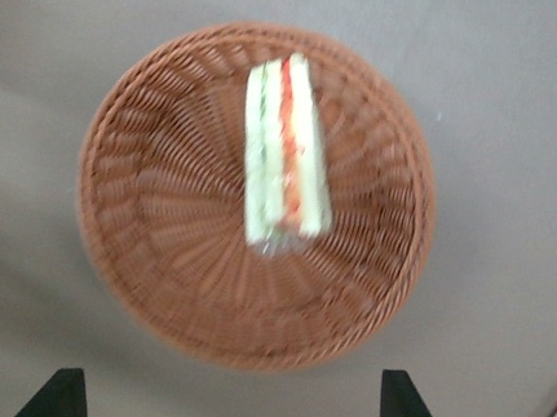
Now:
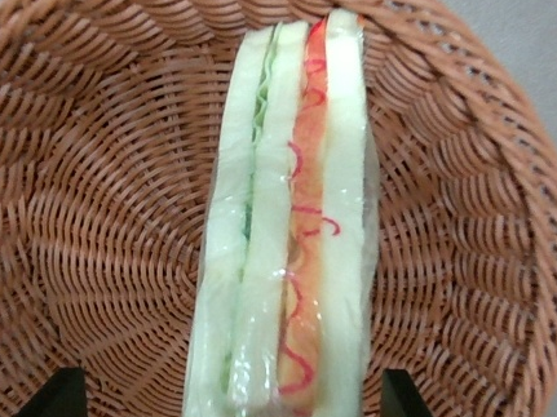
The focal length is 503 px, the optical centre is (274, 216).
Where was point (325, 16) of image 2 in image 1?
[288, 56]
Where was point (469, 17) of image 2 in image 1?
[367, 45]
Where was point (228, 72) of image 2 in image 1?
[243, 89]
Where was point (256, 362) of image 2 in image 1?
[275, 206]
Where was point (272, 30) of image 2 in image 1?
[263, 66]
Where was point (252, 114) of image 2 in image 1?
[259, 108]
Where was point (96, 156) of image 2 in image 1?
[175, 144]
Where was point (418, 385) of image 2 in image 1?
[370, 253]
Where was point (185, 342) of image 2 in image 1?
[234, 248]
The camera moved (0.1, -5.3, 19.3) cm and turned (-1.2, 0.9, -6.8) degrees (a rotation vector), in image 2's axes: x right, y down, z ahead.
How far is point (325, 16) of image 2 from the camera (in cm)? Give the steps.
Match in image 1: (288, 56)
Lens distortion: small
Without the rotation = (288, 56) rotated by (1.2, -0.9, 6.8) degrees = (300, 47)
Parallax in y = 47 − 16 = 31 px
Pixels from centre = 47 − 216 = -169 px
Depth = (focal length × move down − pixels from centre × move ahead) / parallax = (503 × (-5.3) − (-169) × 19.3) / 31 = (-2665.9 − (-3261.7)) / 31 = 595.8 / 31 = 19.2 cm
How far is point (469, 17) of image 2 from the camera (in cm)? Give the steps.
Match in image 1: (367, 45)
Lens distortion: small
Without the rotation = (367, 45) rotated by (1.2, -0.9, 6.8) degrees = (380, 46)
Parallax in x = 380 − 469 = -89 px
Pixels from centre = 380 − 274 = 106 px
Depth = (focal length × move right − pixels from centre × move ahead) / parallax = (503 × 0.1 − 106 × 19.3) / (-89) = (50.3 − 2045.8) / (-89) = -1995.5 / (-89) = 22.4 cm
